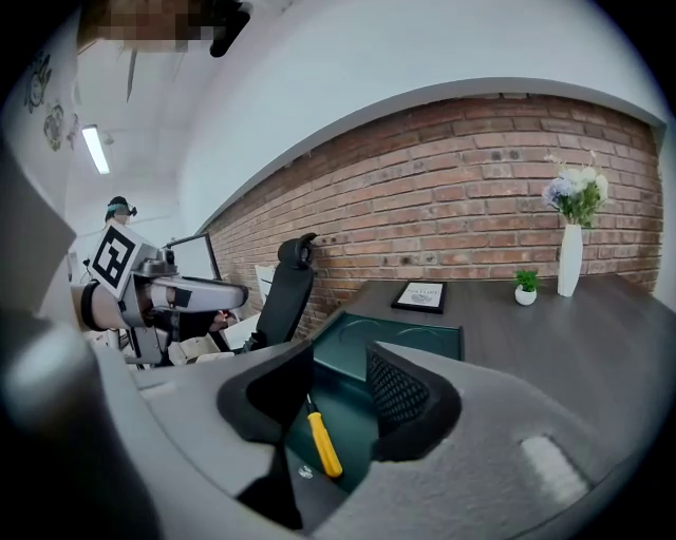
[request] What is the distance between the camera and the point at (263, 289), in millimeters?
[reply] 1233 mm, roughly.
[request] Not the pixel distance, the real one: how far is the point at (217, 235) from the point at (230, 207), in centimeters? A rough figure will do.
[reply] That's roughly 63 cm.
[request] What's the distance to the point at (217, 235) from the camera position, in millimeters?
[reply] Roughly 1661 mm.
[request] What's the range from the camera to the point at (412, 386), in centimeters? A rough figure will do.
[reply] About 6 cm from the camera.
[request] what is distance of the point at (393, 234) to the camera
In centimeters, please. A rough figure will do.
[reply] It's 62 cm away.
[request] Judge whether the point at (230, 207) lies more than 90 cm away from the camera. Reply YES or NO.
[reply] YES
